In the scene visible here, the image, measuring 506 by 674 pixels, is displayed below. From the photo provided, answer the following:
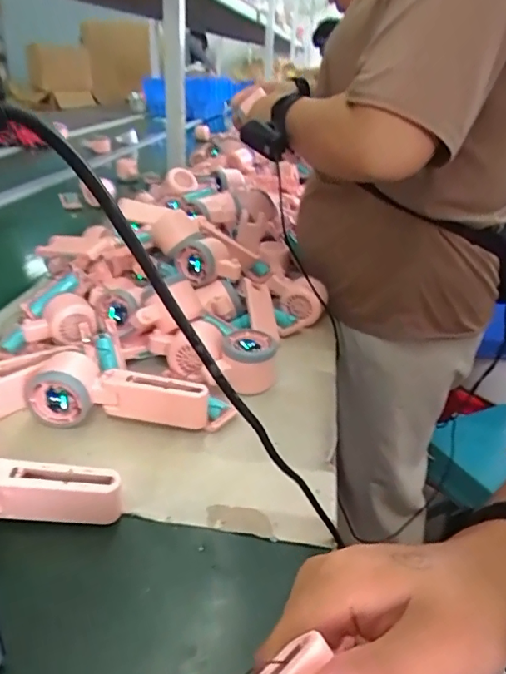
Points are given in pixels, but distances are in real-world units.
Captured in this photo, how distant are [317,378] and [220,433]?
15.7cm

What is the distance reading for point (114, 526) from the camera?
38.1 cm

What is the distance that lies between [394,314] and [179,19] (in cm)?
94.9

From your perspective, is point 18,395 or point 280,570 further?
point 18,395

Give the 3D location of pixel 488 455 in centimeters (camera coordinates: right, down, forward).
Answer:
(46.5, 23.5, 99.4)

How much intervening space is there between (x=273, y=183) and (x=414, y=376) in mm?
615

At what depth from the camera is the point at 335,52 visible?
59.9 centimetres

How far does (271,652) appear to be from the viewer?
202mm

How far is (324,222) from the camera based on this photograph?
0.702 m

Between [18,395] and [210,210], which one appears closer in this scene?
[18,395]

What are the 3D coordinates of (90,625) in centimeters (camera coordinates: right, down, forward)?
(-10.6, 18.7, 32.7)

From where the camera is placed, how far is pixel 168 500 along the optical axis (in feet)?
1.329

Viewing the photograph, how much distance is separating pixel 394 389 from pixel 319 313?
158mm

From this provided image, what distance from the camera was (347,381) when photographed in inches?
27.18

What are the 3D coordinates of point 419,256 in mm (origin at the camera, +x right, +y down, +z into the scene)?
(198, -96, 600)

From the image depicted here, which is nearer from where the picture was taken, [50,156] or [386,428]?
[386,428]

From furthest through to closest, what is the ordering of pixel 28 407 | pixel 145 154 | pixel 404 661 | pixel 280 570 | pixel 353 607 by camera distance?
1. pixel 145 154
2. pixel 28 407
3. pixel 280 570
4. pixel 353 607
5. pixel 404 661

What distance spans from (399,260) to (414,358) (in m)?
0.155

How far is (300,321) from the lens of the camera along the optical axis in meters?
0.660

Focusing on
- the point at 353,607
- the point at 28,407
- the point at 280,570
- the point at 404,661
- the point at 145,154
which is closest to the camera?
the point at 404,661

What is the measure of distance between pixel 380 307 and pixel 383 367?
94 mm

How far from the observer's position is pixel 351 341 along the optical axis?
2.269 feet

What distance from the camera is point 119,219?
0.584 feet
